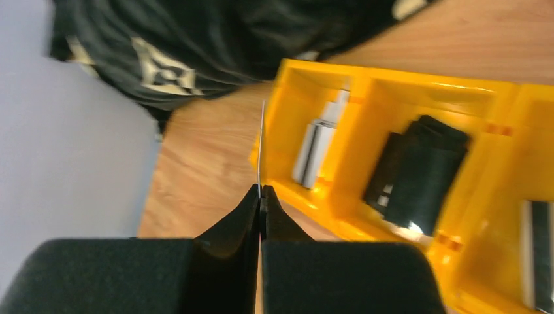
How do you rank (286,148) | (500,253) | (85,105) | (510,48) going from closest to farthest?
(500,253)
(510,48)
(286,148)
(85,105)

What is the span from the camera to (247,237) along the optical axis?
82 millimetres

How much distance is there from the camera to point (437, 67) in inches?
12.07

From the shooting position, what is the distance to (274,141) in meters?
0.38

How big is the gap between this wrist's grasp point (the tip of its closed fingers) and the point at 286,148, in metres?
0.25

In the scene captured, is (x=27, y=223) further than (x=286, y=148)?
Yes

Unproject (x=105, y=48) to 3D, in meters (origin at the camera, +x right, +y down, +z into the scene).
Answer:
(-0.290, -0.183, 0.479)

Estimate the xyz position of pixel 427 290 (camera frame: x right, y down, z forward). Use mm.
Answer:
(17, 15, 31)

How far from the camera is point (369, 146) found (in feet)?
1.00

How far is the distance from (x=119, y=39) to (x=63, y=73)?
0.29 m

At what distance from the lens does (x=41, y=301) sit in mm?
30

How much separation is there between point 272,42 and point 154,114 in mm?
481

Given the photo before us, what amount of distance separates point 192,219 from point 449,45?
1.740 ft

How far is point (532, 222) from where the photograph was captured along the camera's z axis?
22.7 centimetres

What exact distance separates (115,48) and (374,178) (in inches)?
17.85

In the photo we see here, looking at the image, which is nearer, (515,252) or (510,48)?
(515,252)

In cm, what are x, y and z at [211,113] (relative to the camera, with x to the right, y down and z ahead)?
(-13.6, -9.1, 61.1)

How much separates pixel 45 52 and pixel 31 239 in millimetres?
427

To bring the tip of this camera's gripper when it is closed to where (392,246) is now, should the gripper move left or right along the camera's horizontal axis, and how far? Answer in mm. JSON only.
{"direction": "right", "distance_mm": 20}

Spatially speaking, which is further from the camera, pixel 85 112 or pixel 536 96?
pixel 85 112

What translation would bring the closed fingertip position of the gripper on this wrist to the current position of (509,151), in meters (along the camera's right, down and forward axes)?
(0.166, -0.022, 0.040)

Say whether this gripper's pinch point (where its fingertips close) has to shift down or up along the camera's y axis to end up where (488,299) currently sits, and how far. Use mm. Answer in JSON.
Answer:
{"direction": "down", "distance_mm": 92}

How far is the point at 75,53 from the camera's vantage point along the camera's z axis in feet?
1.82

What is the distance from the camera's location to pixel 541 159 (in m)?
0.23

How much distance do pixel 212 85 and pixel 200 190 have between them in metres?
0.23

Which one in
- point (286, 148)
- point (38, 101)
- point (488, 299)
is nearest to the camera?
point (488, 299)

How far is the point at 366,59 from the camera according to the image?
36.9cm
